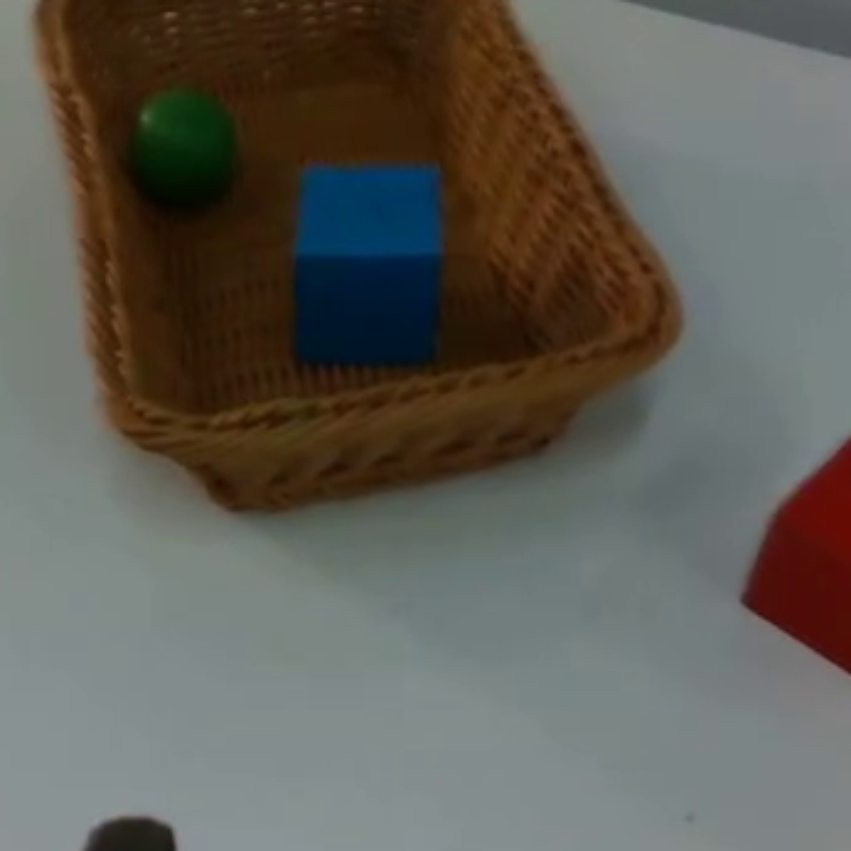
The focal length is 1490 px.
Input: Give your best guess for how wide the green ball is. (Unit: cm)
Output: approximately 4.1 centimetres
Input: Quick one: is the blue cube under 9 centimetres wide? (Y/N)
Output: Y
Input: Please, the length of the blue cube? (Unit: cm)
Output: approximately 7.1 centimetres
Input: the depth at the green ball? (Unit: cm)
Output: approximately 58.5 centimetres
Input: Which of these two is further from the camera: the blue cube, the basket?
Output: the basket
